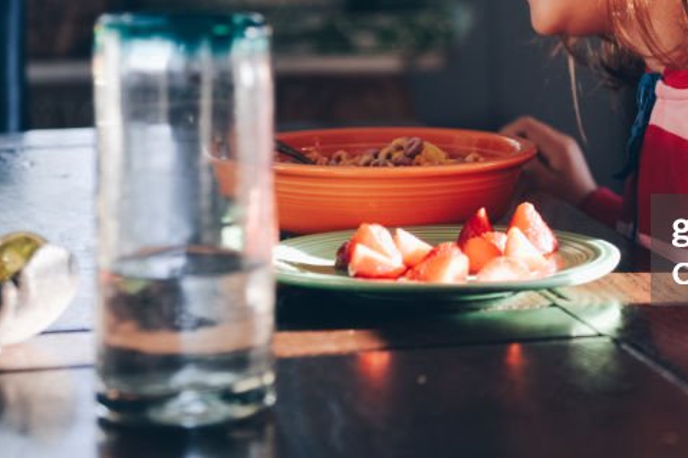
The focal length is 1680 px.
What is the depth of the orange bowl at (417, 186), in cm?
97.4
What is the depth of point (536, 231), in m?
0.860
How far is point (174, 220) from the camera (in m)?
0.633
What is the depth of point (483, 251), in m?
0.832
